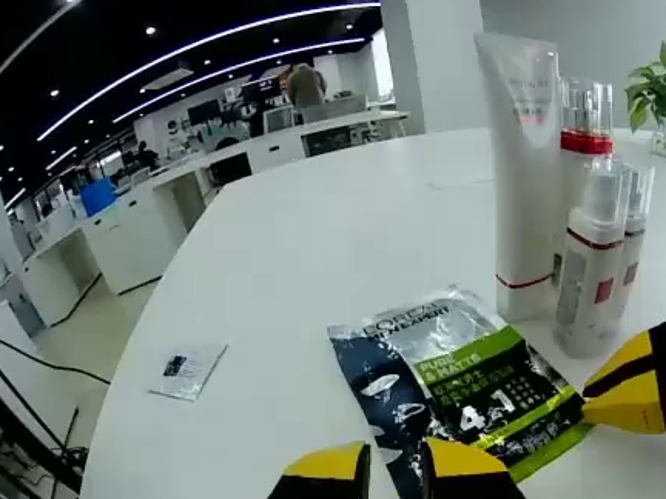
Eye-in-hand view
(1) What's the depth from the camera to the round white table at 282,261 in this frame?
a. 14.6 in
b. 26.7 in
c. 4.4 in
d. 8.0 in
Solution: a
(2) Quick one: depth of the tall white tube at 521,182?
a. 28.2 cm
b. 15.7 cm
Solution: b
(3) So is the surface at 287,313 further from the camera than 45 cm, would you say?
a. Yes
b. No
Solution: b
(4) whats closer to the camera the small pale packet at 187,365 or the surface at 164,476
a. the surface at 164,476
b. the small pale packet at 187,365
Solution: a
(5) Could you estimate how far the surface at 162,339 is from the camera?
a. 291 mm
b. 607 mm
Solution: a
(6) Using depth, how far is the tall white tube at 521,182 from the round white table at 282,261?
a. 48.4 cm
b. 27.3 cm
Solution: b
